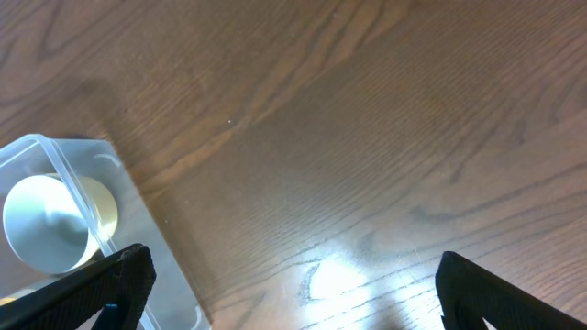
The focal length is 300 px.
Q1. What's the distance to the point at (366, 262) from the camera position?
1: 160 millimetres 2: 73 millimetres 3: 771 millimetres 4: 351 millimetres
A1. 4

Q2. Can you tell if the point at (409, 140) is closer to the camera than the point at (66, 22)?
1: No 2: Yes
A2. 2

Q3. is the point at (146, 132) further away than 200 millimetres from cam
1: Yes 2: No
A3. 1

Q4. The point at (231, 233) closer than 200 millimetres to the lens?
1: Yes 2: No
A4. 2

Q5. In this picture, how far from the camera is the point at (100, 166)?
1: 353 millimetres 2: 754 millimetres
A5. 1

Q6. is the point at (495, 187) closer than 200 millimetres to the camera
1: No 2: Yes
A6. 1

